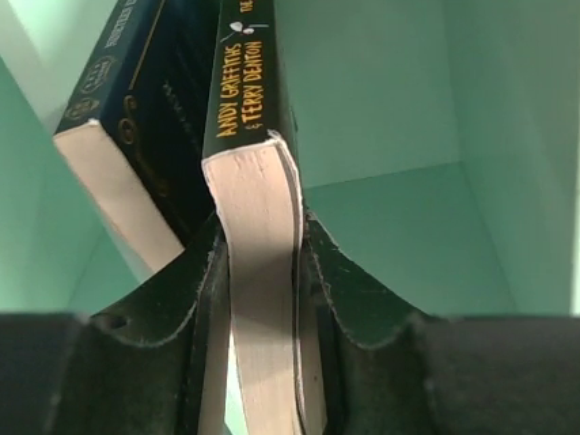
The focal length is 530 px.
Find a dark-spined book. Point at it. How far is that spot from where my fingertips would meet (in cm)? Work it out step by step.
Where the fingertips would meet: at (269, 229), depth ≈ 14.9 cm
Dark-spined book: at (251, 169), depth ≈ 11.1 cm
Forward = object depth - fingertip depth = 11.1 - 14.9 = -3.8 cm
Right of the fingertips ≈ -0.3 cm
Down from the fingertips ≈ -1.7 cm
Straight-line distance = √(forward² + right² + down²) = √((-3.8)² + (-0.3)² + (-1.7)²) = 4.2 cm
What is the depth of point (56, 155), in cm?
43.5
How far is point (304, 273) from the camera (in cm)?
11.3
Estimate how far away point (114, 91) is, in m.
0.154
